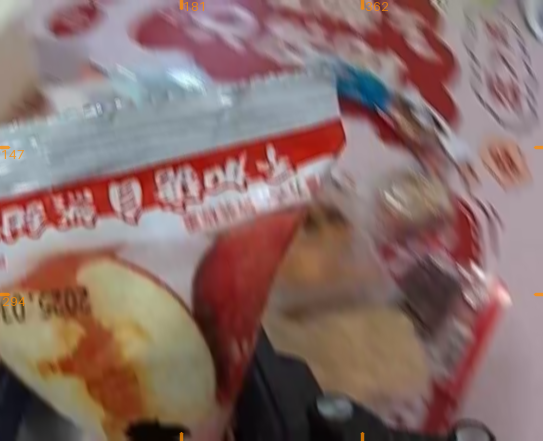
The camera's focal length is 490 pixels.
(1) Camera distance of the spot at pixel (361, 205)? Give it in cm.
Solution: 34.8
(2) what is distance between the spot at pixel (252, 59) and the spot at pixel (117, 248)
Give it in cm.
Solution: 37.8
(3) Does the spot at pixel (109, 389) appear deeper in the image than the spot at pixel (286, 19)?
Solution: No.
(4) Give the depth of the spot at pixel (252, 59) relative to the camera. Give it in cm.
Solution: 41.9
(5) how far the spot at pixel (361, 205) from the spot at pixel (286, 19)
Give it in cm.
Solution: 22.6
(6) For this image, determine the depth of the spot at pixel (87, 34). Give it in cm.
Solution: 41.7
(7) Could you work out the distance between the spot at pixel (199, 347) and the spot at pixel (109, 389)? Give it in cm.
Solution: 1.6
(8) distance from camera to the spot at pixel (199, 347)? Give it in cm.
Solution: 7.4
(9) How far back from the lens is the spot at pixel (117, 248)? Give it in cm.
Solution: 7.1
